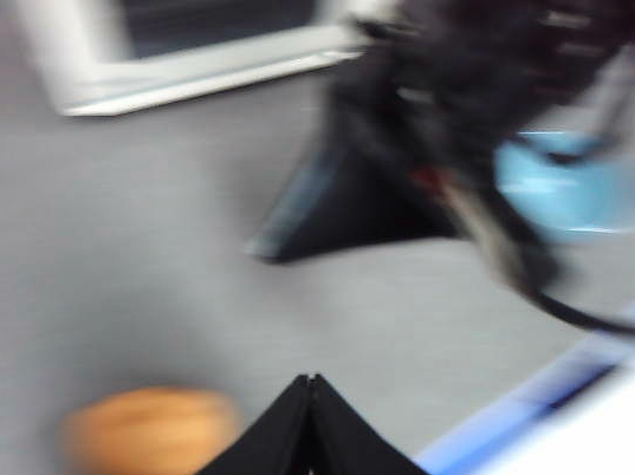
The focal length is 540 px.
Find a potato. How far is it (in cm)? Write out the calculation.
Pixel: (153, 436)
Edges: (65, 454), (238, 420)
Size in the image = sqrt((238 - 65)^2 + (454 - 420)^2) = 176 px
Physical size: about 12.0 cm
Distance from the camera = focal length * physical size / size in the image = 540 * 12.0 / 176 = 36.8 cm
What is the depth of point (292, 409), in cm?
10.8
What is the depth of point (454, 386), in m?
0.43
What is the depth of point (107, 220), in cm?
46.9
